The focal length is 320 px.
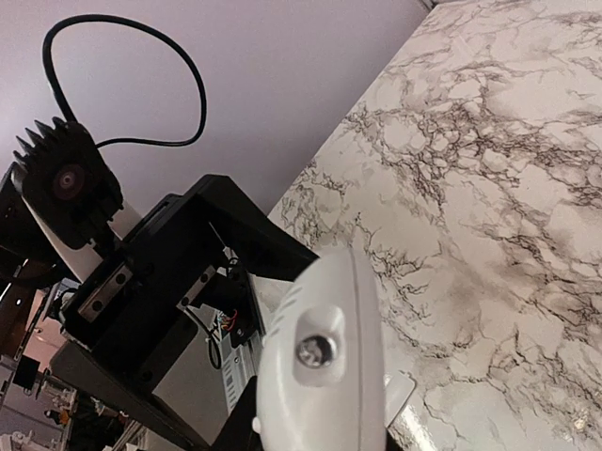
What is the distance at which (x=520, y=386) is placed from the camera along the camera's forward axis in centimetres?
17.8

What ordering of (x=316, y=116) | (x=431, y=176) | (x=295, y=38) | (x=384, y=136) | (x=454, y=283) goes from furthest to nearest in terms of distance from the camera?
(x=316, y=116) → (x=295, y=38) → (x=384, y=136) → (x=431, y=176) → (x=454, y=283)

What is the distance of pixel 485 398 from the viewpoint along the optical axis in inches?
7.67

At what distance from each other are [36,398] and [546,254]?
367.1cm

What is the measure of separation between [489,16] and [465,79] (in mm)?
165

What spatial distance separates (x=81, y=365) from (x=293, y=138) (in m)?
0.635

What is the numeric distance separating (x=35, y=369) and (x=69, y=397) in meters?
0.584

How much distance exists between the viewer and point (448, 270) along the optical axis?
0.287 m

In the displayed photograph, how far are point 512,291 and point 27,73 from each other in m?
0.860

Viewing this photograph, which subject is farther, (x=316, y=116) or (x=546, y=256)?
(x=316, y=116)

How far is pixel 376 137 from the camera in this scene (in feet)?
1.653

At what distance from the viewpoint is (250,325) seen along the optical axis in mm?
503

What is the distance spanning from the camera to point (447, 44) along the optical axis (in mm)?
464

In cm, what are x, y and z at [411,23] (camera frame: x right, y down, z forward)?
(28.4, -48.0, 64.4)

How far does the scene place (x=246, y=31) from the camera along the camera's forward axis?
0.573 meters

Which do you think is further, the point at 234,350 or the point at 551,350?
the point at 234,350

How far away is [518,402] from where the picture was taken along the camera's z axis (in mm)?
173

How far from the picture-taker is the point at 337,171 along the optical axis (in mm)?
551

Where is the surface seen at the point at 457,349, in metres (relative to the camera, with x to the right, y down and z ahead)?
(0.140, 0.107, 0.239)

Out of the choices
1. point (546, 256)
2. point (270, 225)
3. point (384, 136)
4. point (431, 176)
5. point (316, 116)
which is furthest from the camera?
point (316, 116)

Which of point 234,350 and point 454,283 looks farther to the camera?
point 234,350

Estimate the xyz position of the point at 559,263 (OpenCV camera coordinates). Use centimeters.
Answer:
(21.2, 3.2, 19.8)

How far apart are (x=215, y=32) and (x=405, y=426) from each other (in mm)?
693
